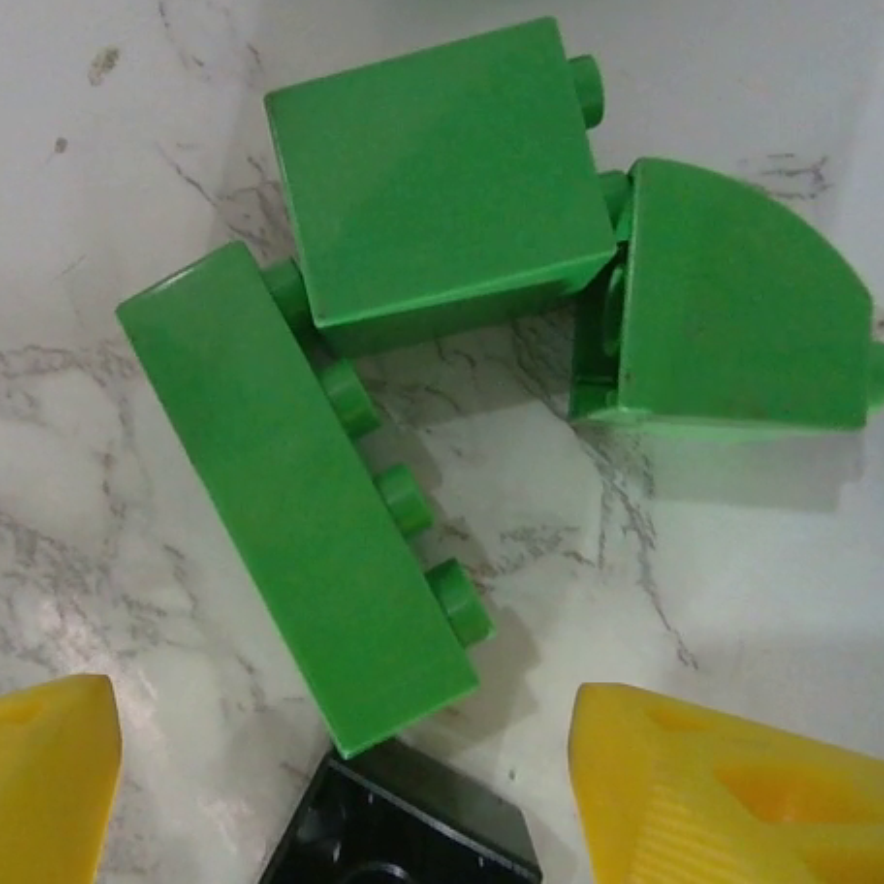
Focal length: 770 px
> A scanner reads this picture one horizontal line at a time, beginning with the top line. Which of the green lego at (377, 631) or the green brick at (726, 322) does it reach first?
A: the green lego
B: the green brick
B
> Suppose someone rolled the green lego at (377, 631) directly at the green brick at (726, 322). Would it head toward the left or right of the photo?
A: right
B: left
A
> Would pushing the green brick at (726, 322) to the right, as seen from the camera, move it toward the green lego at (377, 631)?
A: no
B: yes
A
